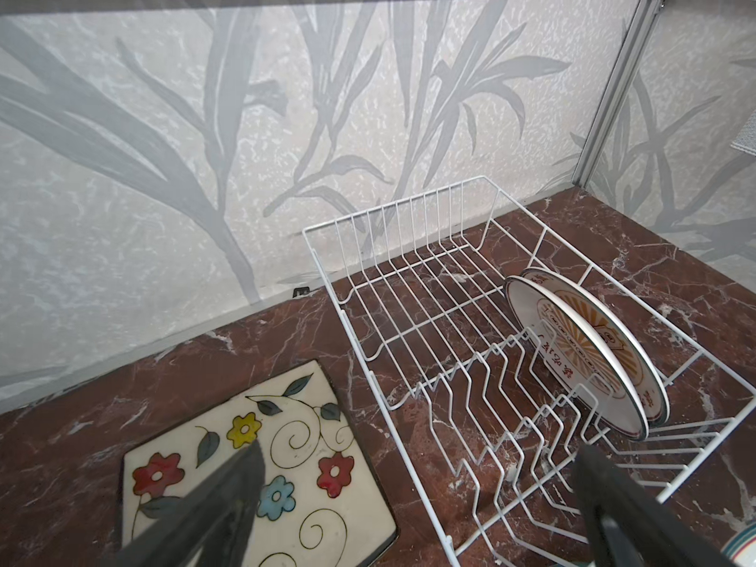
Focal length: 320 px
Question: In the camera frame, which vertical direction should the end effector take to reach the square plate near (324, 520): down or up?
Answer: down

Question: Consider the square plate near (324, 520). Is the round white plate near (579, 357) to its right or its left in the image?
Answer: right

Question: Determine whether a 0.4 m forward translation of the gripper moves the fingertips beyond the point level with the round white plate near (579, 357).
Answer: yes

